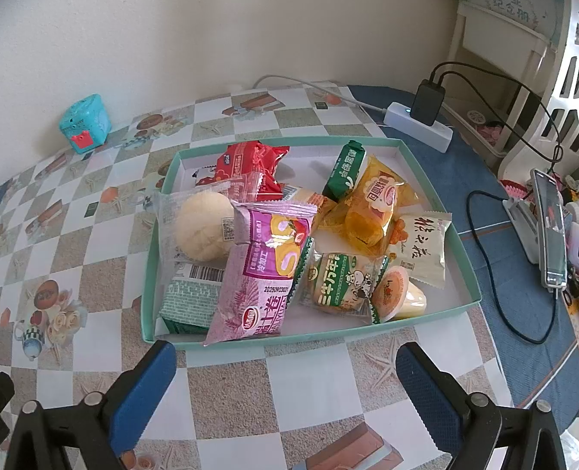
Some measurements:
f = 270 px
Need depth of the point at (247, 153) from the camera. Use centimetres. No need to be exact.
Along the camera's viewing axis, the point at (247, 153) is 23 centimetres out.
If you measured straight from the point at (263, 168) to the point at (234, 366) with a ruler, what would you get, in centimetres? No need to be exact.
The segment joining the point at (263, 168) and the point at (234, 366) has a length of 17 centimetres.
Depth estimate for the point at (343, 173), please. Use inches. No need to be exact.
The distance between the lens and the point at (343, 173) is 10 inches.
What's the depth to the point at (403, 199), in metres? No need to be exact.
The point at (403, 199) lies at roughly 0.25 metres from the camera.
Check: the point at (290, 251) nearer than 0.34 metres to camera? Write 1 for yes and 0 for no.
1
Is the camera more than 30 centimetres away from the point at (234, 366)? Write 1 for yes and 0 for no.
0
